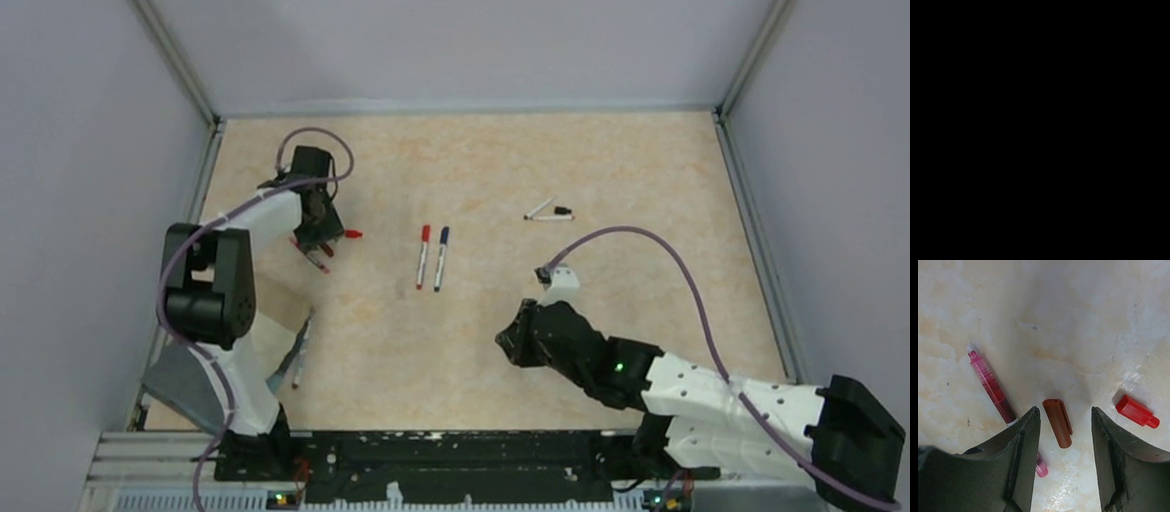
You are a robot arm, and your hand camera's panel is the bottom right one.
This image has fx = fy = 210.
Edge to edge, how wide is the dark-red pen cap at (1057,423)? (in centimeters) ~1.4 centimeters
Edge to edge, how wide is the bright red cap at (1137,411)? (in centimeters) ~1.4 centimeters
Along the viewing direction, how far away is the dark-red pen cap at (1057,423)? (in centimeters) ~15.3 centimeters
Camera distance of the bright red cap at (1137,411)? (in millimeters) ~149 millimeters
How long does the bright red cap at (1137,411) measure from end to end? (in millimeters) ~36 millimeters
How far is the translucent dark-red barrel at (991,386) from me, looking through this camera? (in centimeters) ~14.4 centimeters
